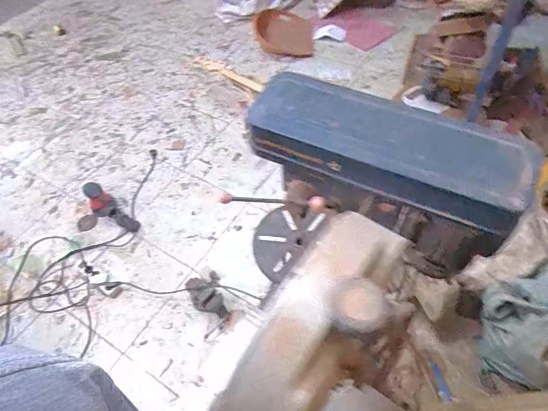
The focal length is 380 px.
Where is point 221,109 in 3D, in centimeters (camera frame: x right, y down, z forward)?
(-29.1, -53.2, 213.1)

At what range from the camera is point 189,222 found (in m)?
1.696

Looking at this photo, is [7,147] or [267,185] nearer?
[267,185]

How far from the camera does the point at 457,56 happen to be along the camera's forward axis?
1.649m

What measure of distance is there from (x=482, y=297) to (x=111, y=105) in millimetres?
2059

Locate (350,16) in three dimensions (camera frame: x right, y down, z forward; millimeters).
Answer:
(476, -1187, 2410)

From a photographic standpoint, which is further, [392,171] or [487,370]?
[487,370]

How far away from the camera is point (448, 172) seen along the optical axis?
1.982ft

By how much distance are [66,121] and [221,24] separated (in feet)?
3.740

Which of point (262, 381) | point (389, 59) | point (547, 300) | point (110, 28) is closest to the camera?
point (262, 381)

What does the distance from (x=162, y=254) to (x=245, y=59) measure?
1.448 metres

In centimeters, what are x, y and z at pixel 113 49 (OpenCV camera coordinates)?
(-99.3, -96.5, 238.2)

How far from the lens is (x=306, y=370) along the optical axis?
288mm

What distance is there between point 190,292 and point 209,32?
173.8cm

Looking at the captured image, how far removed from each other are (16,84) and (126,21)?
2.579ft

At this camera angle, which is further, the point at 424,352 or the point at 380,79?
the point at 380,79

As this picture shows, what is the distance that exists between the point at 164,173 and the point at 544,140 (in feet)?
5.791

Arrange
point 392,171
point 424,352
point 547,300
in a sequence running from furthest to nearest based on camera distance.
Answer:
1. point 424,352
2. point 547,300
3. point 392,171

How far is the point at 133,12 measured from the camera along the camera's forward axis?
2542mm

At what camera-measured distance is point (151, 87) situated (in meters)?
2.237

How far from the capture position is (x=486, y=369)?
125.0 centimetres

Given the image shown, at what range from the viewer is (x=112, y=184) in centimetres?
182.1

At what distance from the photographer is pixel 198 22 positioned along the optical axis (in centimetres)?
256.6
